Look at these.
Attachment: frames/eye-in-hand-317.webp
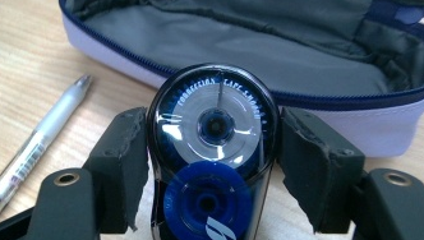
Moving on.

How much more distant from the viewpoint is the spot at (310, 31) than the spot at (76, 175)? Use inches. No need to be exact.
5 inches
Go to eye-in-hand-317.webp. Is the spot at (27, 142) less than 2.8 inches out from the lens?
No
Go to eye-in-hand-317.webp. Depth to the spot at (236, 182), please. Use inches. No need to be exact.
3 inches
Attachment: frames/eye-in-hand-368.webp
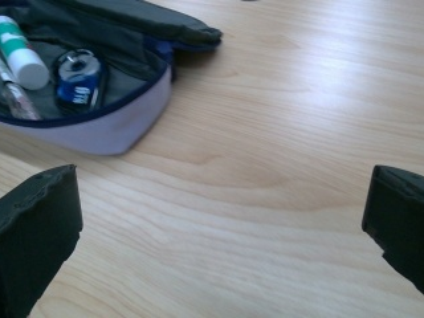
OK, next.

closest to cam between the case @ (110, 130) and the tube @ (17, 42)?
The case
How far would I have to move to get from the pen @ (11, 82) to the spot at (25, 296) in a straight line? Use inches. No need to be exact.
9 inches
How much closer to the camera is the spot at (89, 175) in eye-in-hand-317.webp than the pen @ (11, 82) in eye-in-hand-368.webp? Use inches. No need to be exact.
6 inches
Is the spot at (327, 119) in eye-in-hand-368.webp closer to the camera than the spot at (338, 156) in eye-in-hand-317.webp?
No
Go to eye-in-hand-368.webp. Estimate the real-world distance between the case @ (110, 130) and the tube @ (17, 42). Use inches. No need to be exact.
5 inches
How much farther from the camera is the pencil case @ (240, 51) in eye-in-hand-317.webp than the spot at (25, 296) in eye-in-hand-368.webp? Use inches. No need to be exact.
5 inches
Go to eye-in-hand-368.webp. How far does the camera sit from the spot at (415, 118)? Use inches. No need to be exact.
9 inches
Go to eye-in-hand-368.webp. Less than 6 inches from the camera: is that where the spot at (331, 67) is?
No
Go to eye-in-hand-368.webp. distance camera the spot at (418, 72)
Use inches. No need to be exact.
11 inches
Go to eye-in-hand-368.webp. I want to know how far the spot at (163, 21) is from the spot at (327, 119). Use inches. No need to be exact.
6 inches
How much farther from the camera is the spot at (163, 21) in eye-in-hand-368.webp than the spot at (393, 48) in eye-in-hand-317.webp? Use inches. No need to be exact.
2 inches
